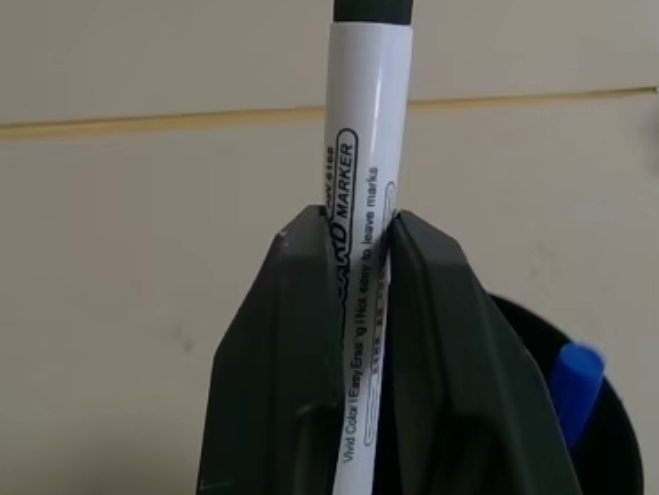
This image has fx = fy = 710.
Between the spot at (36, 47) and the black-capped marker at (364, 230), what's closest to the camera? The black-capped marker at (364, 230).
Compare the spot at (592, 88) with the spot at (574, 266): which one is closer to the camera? The spot at (574, 266).
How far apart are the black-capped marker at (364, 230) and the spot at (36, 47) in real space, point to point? 0.482 m.
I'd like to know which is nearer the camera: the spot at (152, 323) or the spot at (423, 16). The spot at (152, 323).
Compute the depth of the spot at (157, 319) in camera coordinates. 0.326 m.
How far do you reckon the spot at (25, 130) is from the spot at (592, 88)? 0.371 m.
